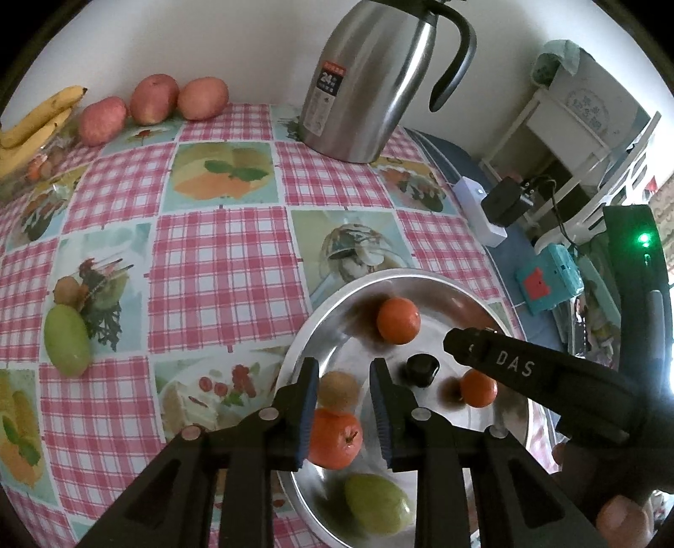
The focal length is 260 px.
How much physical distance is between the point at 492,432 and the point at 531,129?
66.8 cm

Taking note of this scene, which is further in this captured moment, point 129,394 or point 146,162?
point 146,162

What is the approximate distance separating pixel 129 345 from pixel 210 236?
11.0 centimetres

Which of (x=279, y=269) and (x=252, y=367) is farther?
(x=279, y=269)

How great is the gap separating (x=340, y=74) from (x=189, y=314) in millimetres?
274

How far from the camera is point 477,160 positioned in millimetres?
511

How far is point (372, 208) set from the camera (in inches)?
10.51

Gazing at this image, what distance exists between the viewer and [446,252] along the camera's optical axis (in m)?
0.280

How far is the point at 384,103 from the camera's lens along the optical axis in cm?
23.0

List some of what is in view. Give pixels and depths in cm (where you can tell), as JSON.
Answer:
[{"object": "orange", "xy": [399, 321], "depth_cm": 18.4}, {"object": "steel bowl", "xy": [332, 312], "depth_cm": 16.5}, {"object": "brown kiwi", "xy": [338, 389]}, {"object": "green mango", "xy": [376, 497], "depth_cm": 11.9}]

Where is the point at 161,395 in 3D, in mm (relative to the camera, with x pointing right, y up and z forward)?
(-118, -65, 131)

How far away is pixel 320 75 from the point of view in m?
0.214

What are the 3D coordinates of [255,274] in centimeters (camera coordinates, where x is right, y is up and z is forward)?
(-6.6, 1.7, 19.1)

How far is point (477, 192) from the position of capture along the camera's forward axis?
0.334 meters

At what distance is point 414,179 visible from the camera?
1.080 feet

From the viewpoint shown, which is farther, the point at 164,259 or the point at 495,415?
the point at 495,415

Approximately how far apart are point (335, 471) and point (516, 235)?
46.9 cm

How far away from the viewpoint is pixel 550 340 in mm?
298
